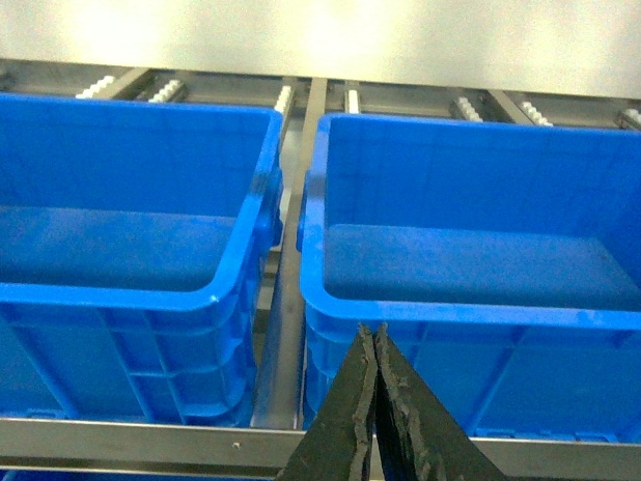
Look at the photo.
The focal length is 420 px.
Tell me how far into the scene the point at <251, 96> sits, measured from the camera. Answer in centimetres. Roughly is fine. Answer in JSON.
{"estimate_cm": 112}
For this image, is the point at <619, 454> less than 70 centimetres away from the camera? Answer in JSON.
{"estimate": true}
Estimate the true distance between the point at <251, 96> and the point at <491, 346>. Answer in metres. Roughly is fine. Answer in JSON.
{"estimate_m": 1.01}
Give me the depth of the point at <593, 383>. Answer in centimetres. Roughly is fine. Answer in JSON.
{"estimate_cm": 29}
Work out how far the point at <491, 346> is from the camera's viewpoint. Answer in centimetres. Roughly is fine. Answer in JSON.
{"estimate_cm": 26}
